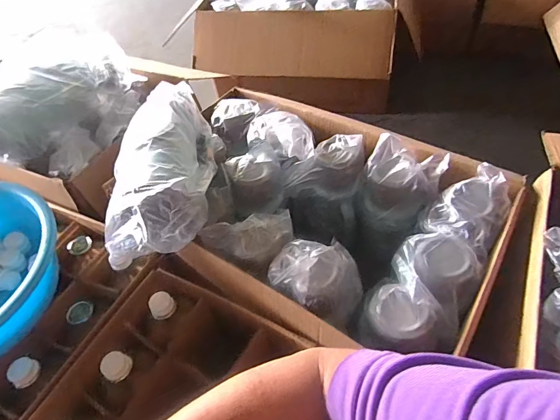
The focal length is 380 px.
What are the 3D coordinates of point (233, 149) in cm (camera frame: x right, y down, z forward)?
(-11.5, -15.1, 94.9)

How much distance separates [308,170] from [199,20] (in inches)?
32.91

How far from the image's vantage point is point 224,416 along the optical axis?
0.247 meters

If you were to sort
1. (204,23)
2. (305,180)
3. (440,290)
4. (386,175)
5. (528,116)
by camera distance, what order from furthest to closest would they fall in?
(528,116) → (204,23) → (305,180) → (386,175) → (440,290)

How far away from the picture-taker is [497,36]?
160.1cm

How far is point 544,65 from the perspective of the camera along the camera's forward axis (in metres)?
1.474

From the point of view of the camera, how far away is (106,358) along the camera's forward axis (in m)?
0.625

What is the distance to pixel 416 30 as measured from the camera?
4.821 feet

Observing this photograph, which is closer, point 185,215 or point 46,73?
point 185,215

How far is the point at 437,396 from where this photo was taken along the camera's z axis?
8.65 inches

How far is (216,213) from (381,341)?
1.292ft

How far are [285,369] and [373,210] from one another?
0.590 m

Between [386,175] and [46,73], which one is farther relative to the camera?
[46,73]

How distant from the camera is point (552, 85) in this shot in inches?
56.79

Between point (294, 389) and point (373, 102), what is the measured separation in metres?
1.342

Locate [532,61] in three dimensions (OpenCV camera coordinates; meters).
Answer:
(1.020, -0.601, 1.535)

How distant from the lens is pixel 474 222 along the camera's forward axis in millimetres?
673

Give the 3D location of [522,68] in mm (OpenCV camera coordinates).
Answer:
(1009, -591, 1582)

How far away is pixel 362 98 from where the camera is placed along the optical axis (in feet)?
4.708

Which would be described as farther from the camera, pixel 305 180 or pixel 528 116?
pixel 528 116

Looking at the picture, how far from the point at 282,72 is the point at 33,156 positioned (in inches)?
33.01

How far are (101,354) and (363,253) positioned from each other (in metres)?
0.557

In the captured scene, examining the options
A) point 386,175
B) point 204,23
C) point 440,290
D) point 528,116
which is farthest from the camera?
point 528,116
